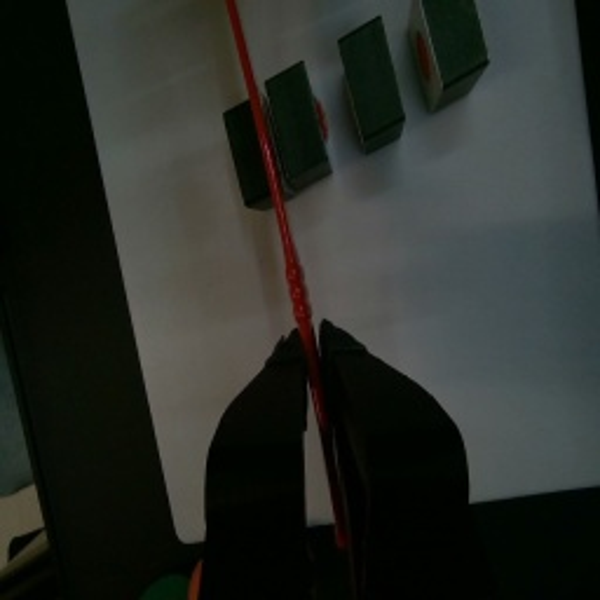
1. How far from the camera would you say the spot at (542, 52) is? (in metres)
about 0.180 metres
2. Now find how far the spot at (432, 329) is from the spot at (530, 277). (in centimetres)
about 5.4 centimetres
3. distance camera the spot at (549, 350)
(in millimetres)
about 192 millimetres
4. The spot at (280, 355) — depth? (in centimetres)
about 11.0 centimetres
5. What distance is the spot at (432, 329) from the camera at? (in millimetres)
about 203 millimetres
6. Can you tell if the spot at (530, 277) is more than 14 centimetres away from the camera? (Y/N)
Y
